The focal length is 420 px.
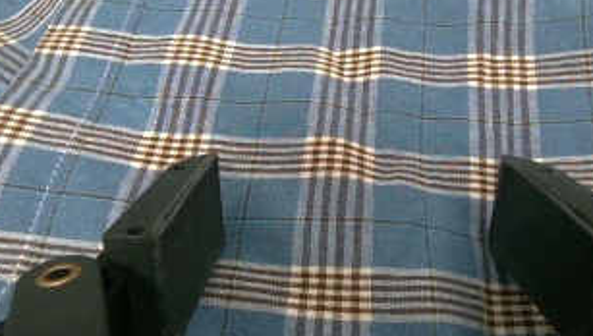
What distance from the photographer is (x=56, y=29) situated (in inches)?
6.75

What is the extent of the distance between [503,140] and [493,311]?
0.169 ft

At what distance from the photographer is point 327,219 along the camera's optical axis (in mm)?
129

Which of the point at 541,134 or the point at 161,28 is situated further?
the point at 161,28

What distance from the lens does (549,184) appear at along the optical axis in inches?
3.10

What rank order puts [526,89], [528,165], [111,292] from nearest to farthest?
1. [111,292]
2. [528,165]
3. [526,89]

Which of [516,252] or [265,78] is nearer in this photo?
[516,252]

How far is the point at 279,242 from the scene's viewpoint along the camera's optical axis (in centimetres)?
11.8

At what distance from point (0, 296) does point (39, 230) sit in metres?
0.026

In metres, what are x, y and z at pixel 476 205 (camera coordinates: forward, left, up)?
(0.109, -0.048, -0.010)

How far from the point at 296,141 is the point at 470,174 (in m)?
0.055

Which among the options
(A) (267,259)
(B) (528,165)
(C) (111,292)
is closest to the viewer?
(C) (111,292)

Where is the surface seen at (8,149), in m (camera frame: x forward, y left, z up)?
(0.146, 0.097, 0.006)

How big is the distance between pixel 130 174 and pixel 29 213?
0.035 m

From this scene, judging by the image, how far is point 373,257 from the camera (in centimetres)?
12.2

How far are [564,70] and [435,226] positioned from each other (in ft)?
0.275

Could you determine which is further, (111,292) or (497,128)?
(497,128)

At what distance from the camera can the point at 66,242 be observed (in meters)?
0.126

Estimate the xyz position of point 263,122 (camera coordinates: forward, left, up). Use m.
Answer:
(0.144, 0.011, 0.016)

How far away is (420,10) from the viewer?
0.157 m

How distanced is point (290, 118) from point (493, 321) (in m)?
0.085

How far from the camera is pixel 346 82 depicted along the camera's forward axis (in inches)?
5.79

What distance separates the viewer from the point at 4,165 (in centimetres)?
14.4
